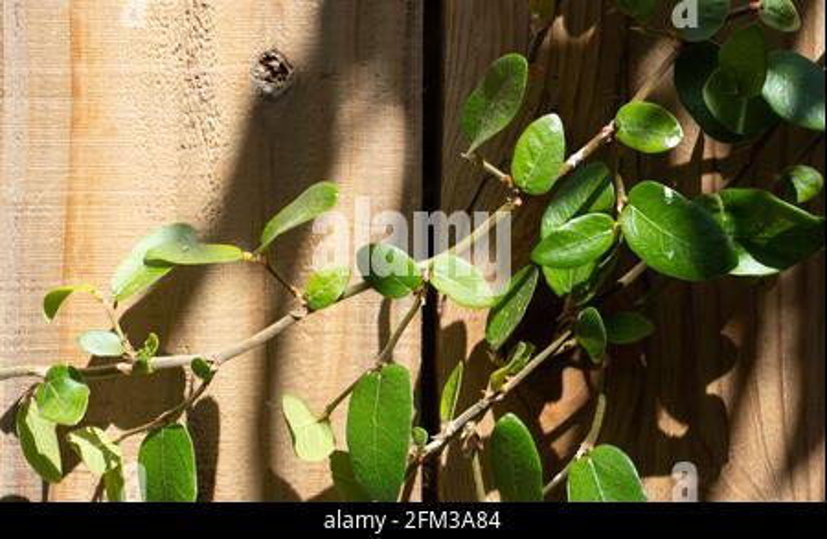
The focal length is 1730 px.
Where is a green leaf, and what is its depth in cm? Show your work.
Position in the image: (381, 431)
Endpoints: (377, 499), (385, 366)
Span in the image = √((385 - 377)² + (499 - 366)²) = 133 px
Physical span ≈ 3.9 cm
Distance from the camera = focal length · physical span / span in the image = 1730 · 3.9 / 133 = 50.7 cm
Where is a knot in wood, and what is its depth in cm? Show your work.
Position in the image: (272, 74)
Endpoints: (272, 48), (272, 100)
Span in the image = 100 - 48 = 52 px
Physical span ≈ 1.6 cm
Distance from the camera = focal length · physical span / span in the image = 1730 · 1.6 / 52 = 53.2 cm
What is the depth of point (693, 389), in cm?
56.7
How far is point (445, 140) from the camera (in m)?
0.558
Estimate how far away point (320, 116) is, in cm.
55.0
